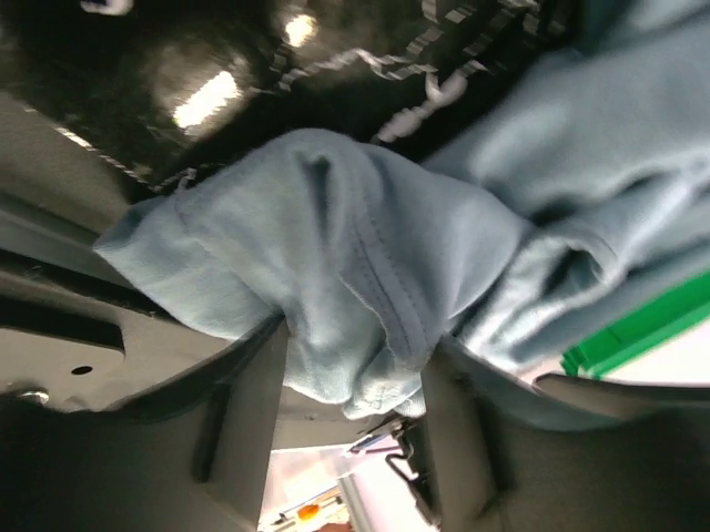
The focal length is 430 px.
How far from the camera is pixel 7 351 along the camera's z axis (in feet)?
0.43

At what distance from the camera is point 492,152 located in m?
0.12

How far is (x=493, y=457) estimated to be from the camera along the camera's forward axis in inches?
2.49

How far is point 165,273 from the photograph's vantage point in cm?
11.6

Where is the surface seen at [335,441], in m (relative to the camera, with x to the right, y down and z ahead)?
(-0.025, 0.205, 0.513)

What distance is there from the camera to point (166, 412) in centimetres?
6.5

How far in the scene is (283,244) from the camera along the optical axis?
114 mm

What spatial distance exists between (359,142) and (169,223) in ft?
0.19

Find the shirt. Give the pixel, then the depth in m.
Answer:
(366, 255), 0.114 m

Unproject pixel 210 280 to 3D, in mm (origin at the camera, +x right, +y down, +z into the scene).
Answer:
(-41, 3, 122)

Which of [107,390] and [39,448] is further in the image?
[107,390]

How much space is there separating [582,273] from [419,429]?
0.47 metres

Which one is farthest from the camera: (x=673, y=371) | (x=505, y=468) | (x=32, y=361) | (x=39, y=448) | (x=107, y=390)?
(x=673, y=371)

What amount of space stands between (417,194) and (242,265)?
1.99 inches

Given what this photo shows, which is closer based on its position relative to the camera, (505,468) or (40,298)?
(505,468)

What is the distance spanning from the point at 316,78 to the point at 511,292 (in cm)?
9.6

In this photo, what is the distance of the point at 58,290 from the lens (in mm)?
124

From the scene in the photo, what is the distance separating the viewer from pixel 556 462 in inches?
1.94
